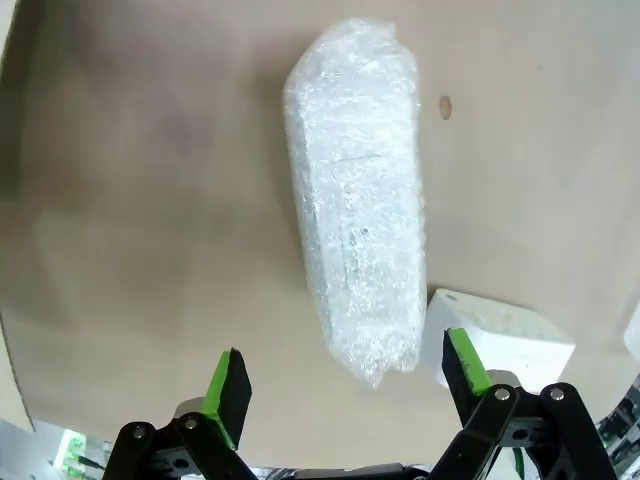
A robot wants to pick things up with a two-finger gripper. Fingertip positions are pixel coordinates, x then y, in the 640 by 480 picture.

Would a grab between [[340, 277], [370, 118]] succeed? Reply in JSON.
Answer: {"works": false, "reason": "too_narrow"}

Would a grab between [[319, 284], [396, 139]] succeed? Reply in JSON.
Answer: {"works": false, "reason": "too_narrow"}

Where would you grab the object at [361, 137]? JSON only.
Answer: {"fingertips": [[285, 223], [422, 200]]}

